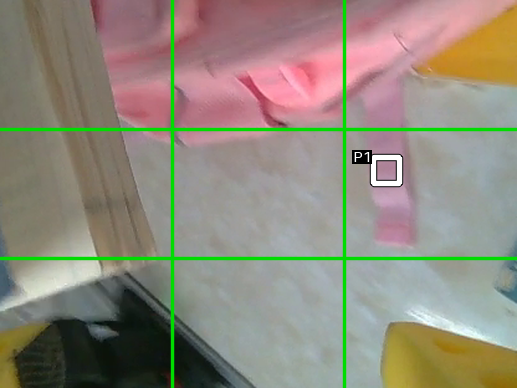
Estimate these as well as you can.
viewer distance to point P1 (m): 0.31
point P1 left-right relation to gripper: right
